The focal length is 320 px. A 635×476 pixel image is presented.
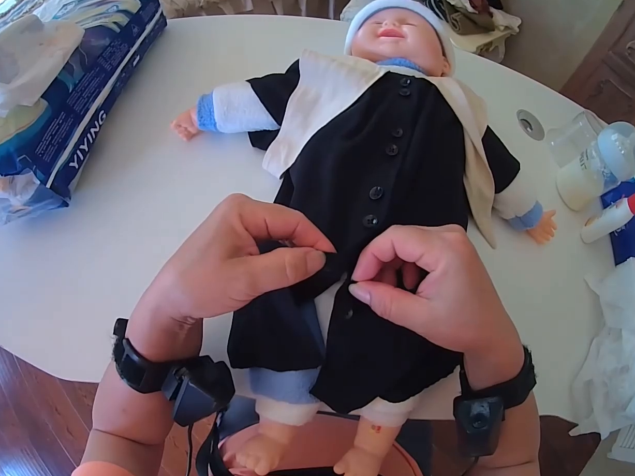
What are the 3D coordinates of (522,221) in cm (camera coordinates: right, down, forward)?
(23.3, -2.2, 30.6)

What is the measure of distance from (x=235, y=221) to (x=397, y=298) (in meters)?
0.103

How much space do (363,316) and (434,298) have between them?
0.163 feet

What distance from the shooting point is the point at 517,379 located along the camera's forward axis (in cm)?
18.2

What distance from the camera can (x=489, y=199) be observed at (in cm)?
30.3

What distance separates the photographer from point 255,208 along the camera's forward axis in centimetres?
17.5

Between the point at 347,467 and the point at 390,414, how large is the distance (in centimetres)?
5.7

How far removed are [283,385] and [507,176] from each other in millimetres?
298

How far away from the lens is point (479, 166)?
11.17 inches

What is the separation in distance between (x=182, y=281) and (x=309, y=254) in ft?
0.238

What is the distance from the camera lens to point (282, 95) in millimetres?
296

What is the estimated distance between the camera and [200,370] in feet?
0.611

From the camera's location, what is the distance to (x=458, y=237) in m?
0.170

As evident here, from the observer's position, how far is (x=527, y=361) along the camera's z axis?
0.604 feet

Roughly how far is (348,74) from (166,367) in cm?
28.5

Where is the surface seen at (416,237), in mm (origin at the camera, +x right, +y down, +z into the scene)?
(56, -1, 174)

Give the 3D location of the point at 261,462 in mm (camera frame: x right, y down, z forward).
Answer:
(-37, 165, 189)

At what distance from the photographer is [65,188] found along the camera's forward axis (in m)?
0.274
